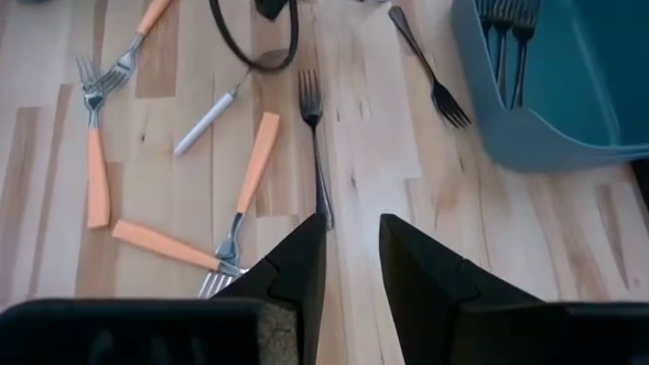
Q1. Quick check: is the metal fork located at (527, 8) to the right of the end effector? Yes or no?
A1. Yes.

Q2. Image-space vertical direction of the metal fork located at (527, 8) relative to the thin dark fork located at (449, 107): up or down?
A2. up

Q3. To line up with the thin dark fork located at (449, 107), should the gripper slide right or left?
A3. right

